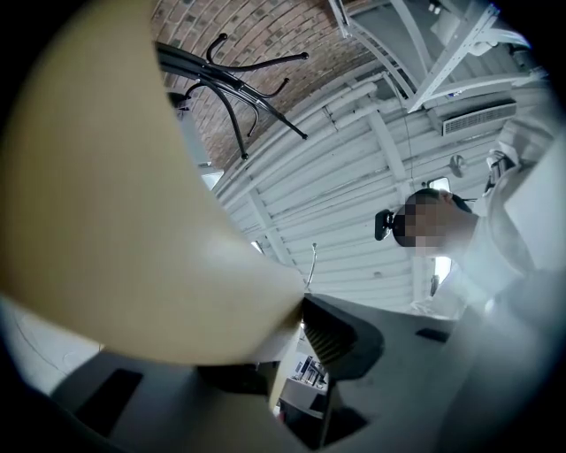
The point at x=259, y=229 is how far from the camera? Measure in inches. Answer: The depth is 104.8 in.
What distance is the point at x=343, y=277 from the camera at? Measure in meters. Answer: The camera is 2.154 m from the point at x=343, y=277.
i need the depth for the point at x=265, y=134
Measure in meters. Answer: About 1.416 m from the camera.
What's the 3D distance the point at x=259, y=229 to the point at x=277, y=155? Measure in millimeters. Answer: I'd say 1552 mm.
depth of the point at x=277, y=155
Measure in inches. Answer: It's roughly 57.7 in from the lens.
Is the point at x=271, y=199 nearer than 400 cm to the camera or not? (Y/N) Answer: Y.
